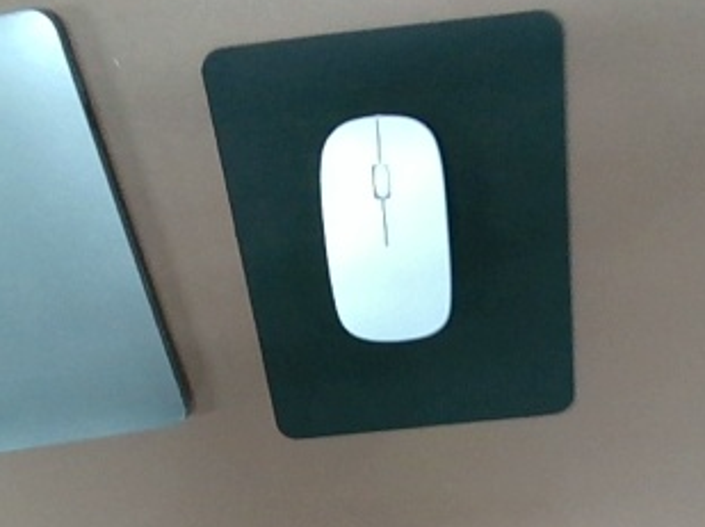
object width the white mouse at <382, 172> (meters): 0.057
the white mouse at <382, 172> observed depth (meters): 0.408
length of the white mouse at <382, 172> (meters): 0.111
